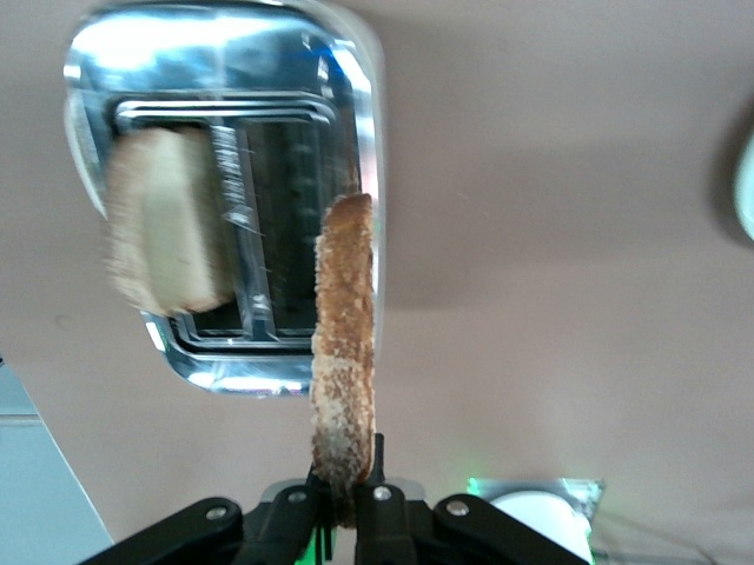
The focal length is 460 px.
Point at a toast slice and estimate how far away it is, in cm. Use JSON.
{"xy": [345, 352], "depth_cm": 12.0}
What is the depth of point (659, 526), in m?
0.705
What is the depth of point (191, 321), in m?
0.293
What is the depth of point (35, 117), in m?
0.399
